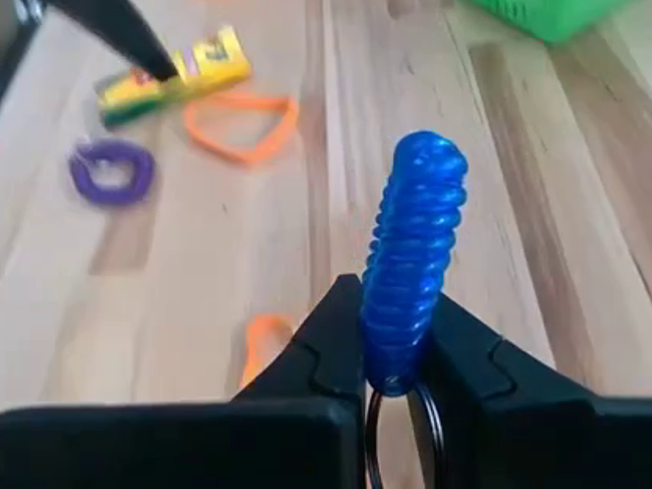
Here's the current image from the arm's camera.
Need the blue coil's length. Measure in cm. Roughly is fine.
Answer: 4 cm
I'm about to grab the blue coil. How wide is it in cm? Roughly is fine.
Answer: 1 cm
